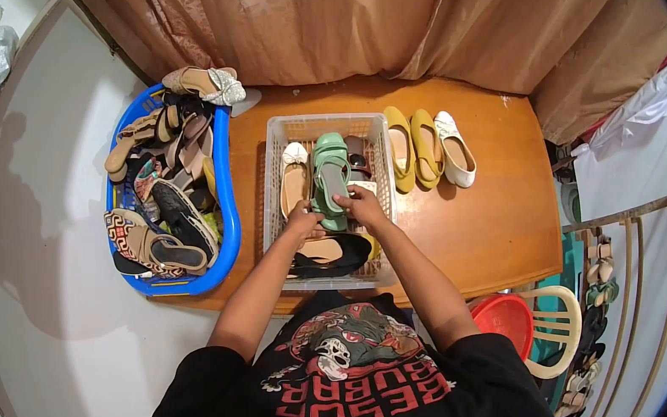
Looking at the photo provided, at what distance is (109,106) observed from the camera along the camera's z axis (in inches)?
21.35

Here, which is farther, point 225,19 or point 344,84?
point 344,84

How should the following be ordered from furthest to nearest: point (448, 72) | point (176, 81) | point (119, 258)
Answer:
point (448, 72) > point (176, 81) > point (119, 258)

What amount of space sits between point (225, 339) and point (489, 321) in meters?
1.11

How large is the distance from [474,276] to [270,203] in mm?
644

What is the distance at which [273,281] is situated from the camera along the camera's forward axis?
0.47 m

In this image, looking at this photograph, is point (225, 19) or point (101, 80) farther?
point (101, 80)

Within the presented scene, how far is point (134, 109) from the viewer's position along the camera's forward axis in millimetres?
590

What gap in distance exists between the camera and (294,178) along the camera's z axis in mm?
745

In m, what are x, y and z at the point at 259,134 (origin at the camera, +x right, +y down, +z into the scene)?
(-0.234, -0.236, 0.789)

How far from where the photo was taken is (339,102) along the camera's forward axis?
0.81 metres

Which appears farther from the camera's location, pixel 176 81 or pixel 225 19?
pixel 176 81

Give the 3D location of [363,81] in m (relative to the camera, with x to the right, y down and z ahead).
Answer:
(0.111, -0.442, 0.830)

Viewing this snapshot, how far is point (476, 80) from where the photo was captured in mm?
819

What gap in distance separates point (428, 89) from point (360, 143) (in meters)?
0.37

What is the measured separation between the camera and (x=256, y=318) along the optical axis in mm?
410

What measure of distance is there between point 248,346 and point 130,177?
0.53 metres

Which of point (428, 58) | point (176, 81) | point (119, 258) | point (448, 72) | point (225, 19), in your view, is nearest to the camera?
point (225, 19)

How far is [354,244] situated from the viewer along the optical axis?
648mm

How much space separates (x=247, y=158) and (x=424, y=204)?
56.0 centimetres

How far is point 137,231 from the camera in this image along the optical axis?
18.89 inches

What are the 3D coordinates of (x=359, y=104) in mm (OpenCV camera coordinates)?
(88, -342, 810)

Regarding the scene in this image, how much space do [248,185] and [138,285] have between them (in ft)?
1.46
